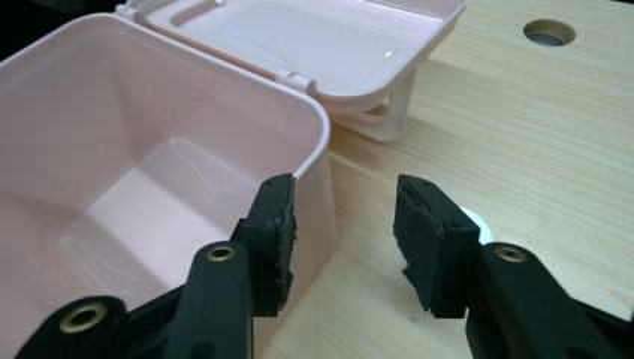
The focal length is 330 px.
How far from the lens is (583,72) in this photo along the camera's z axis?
1.030 ft

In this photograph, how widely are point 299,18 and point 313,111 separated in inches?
5.78

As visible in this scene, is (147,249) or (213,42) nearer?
(213,42)

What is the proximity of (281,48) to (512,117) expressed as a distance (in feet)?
0.70

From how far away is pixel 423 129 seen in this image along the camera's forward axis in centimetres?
29.8

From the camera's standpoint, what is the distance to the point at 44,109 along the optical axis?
22.9 centimetres

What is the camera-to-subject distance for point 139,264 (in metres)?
0.26

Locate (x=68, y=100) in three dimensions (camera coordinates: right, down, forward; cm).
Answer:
(-18.3, -5.8, 23.8)

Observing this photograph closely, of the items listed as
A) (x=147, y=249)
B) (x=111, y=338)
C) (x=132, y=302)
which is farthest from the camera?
(x=147, y=249)

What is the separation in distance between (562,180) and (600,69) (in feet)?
0.48

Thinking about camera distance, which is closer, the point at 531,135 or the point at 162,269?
the point at 162,269

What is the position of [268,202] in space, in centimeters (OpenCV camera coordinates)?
(-1.2, 0.6, 8.3)

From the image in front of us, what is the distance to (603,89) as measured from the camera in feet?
0.98

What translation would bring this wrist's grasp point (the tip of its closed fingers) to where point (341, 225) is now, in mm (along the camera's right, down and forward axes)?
(11, 30, 143)

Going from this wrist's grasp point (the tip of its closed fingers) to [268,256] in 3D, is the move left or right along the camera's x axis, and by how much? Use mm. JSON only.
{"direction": "left", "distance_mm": 20}

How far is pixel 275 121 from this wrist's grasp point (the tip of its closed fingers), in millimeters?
90

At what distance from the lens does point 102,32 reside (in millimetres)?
230

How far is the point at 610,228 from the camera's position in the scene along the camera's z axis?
230mm

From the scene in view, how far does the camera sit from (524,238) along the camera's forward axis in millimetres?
233

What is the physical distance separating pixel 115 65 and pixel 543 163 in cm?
34.9

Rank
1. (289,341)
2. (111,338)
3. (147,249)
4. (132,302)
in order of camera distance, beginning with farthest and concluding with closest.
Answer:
(147,249)
(132,302)
(289,341)
(111,338)

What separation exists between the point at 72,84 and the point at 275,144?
0.529 feet

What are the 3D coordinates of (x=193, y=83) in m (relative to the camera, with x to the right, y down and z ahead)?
(-0.082, -0.064, 0.216)

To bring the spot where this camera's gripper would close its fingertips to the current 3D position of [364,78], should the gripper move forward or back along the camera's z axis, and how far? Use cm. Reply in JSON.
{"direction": "forward", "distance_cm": 9.4}

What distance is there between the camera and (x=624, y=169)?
0.25 m

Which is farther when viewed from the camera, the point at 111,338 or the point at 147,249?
the point at 147,249

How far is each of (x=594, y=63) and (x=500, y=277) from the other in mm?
377
